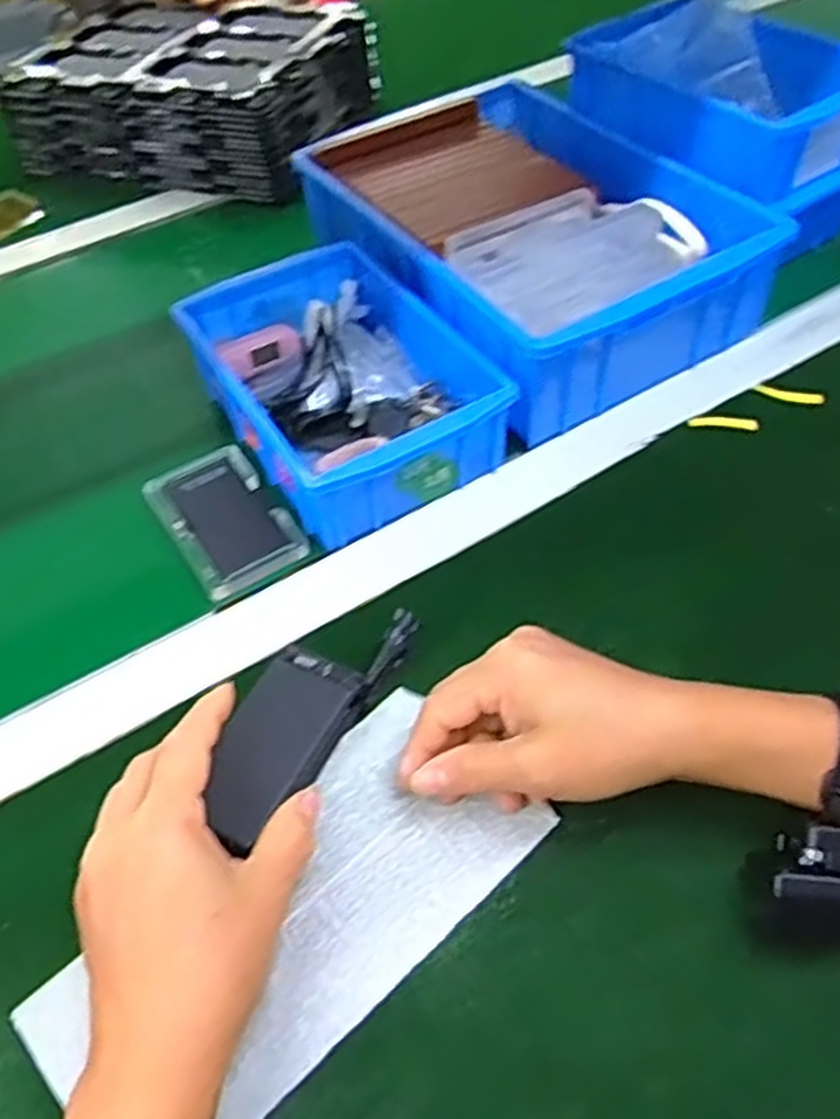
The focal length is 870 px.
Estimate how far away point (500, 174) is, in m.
0.583
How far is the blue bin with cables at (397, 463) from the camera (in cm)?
54.0
